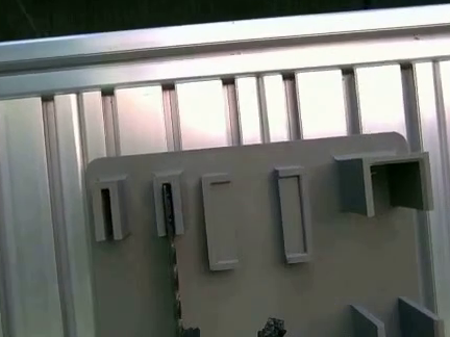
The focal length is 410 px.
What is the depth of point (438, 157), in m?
0.27
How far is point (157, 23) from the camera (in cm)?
106.6
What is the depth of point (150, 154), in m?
0.26
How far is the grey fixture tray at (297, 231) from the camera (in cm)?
26.5
